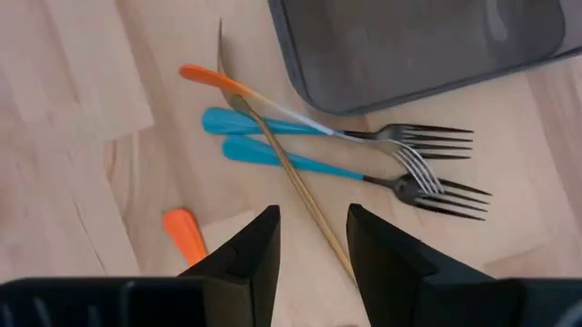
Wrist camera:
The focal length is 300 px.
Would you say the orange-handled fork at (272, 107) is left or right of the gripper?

left

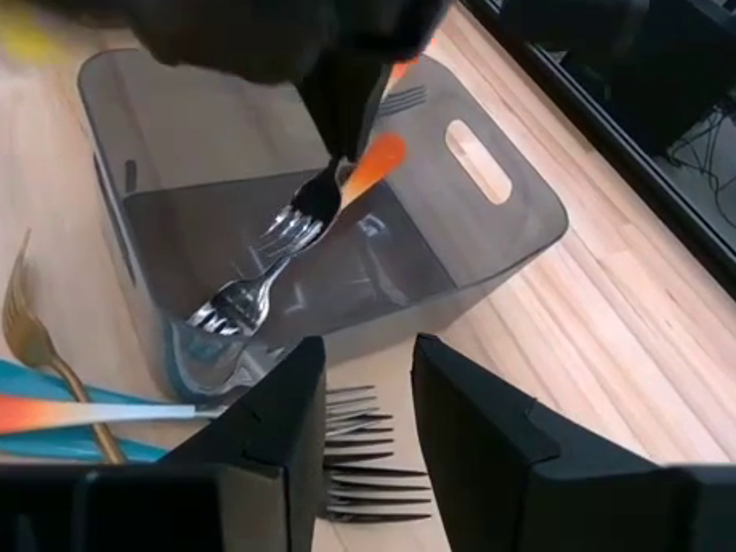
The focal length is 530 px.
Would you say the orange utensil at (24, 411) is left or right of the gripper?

left

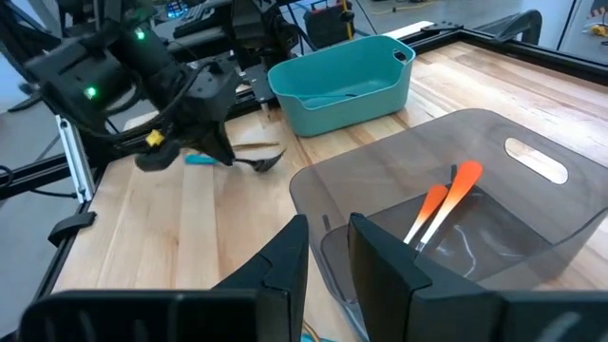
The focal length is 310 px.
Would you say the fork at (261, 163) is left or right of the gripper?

left

